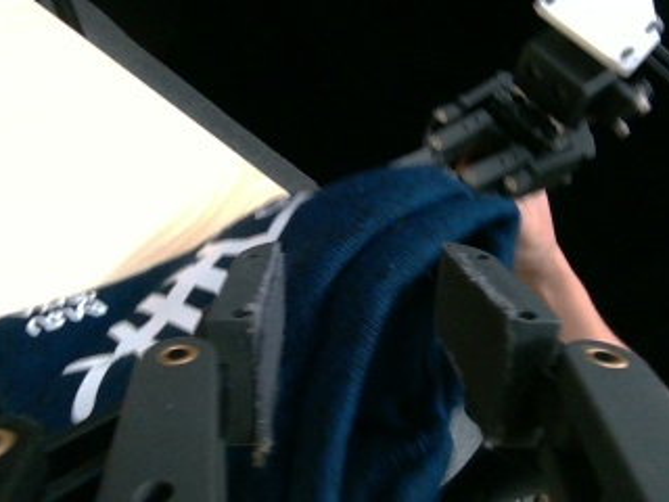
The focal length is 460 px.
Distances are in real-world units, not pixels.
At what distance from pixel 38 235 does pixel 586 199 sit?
125.4 centimetres

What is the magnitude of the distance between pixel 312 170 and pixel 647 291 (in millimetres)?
1009

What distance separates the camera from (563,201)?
1.21 m

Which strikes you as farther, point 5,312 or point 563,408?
point 5,312

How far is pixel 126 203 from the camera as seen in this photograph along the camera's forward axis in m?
0.38

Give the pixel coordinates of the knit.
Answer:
(371, 314)

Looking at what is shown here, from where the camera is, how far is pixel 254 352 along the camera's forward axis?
7.4cm

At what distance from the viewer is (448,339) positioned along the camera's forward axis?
0.10 m

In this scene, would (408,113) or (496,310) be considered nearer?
(496,310)

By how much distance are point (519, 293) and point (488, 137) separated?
199 millimetres

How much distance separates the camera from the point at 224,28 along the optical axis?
1223mm

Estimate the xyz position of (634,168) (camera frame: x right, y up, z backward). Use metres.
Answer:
(0.734, 0.203, -1.125)

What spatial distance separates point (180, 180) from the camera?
433mm

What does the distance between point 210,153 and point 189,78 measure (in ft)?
3.32

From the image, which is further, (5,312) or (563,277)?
(563,277)

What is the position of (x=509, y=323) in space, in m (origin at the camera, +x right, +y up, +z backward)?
(0.029, -0.012, -0.076)

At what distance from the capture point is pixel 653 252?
1225 mm

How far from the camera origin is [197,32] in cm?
125.5
